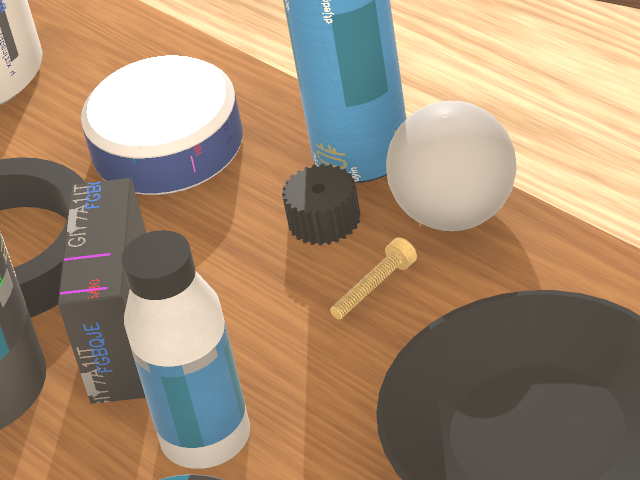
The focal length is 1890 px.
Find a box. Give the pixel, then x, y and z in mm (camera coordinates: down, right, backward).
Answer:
(100,286), at (21, -101, -874)

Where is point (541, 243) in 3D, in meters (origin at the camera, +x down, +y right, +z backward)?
(0.002, 0.112, -0.955)

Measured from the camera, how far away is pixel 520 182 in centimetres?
200.5

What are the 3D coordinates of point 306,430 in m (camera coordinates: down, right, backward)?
(0.089, -0.006, -0.886)

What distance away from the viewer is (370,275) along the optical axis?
3.082 ft

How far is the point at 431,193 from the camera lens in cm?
93.0

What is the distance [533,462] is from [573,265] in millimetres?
131

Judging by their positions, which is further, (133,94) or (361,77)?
(133,94)

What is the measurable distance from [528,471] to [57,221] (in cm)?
31.3

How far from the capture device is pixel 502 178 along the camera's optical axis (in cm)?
93.6

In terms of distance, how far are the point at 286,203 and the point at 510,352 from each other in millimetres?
150

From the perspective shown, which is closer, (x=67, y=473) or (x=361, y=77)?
(x=67, y=473)

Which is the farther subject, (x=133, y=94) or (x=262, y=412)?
(x=133, y=94)

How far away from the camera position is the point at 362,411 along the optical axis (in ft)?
2.920

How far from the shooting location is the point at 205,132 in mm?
1005

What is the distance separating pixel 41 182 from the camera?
3.321ft

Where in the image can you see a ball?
(451, 165)

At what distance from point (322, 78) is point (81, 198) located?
13.7 cm

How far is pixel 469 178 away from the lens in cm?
92.6
